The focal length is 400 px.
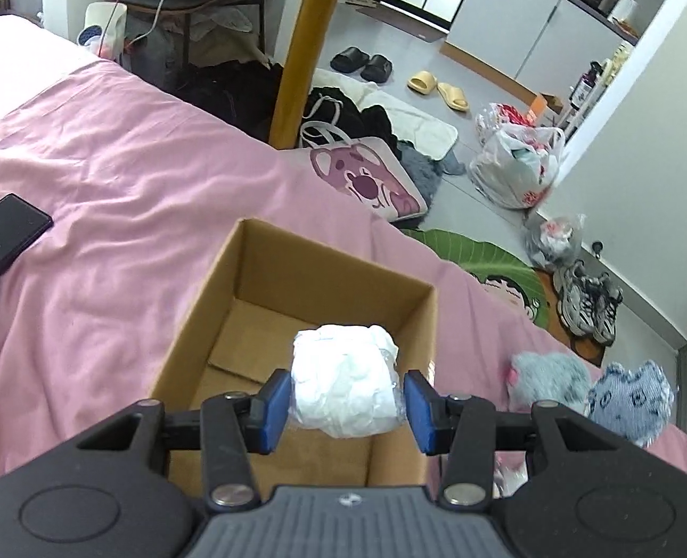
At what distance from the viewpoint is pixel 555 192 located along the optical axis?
3.811 feet

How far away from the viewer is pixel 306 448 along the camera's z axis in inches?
10.75

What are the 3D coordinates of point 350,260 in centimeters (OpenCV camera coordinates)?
(0.5, -1.3, 27.8)

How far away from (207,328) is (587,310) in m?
1.117

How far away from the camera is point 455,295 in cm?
39.2

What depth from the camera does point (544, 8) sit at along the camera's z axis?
1585 millimetres

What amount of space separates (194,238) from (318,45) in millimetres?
645

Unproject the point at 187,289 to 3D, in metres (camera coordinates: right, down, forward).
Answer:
(-0.136, 0.009, 0.328)

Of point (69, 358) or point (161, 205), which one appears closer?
point (69, 358)

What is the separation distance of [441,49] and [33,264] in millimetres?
2448

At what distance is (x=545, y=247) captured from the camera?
3.707 feet

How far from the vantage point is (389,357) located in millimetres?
145

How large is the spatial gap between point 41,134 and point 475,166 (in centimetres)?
126.9

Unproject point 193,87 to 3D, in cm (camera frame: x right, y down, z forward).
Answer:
(-43.6, -55.7, 99.4)

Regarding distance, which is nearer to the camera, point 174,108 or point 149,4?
point 174,108

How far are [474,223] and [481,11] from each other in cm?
152.8

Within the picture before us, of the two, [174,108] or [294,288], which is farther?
[174,108]

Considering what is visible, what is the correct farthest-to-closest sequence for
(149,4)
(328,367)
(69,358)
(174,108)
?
(149,4) > (174,108) > (69,358) > (328,367)

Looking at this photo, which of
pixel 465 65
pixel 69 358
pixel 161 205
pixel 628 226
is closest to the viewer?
pixel 69 358

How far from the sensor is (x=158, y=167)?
389 mm

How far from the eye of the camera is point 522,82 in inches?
77.34

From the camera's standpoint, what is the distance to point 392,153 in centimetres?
113.1

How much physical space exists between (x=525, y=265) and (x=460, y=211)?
0.890ft
